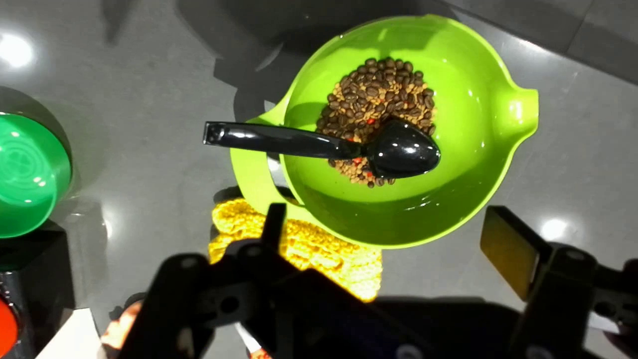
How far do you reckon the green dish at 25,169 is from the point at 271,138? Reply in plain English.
The distance of the green dish at 25,169 from the point at 271,138 is about 0.278 meters.
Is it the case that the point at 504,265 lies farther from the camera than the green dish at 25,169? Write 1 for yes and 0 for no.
0
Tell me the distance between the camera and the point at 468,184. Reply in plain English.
The range from the camera to the point at 468,184 is 0.363 meters.
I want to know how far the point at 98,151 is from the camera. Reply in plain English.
The camera's distance to the point at 98,151 comes out to 0.373 meters.
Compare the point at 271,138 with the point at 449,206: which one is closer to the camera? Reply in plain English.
Between the point at 271,138 and the point at 449,206, the lens is nearest to the point at 271,138.
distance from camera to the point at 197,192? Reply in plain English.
The point at 197,192 appears at a camera distance of 0.392 meters.
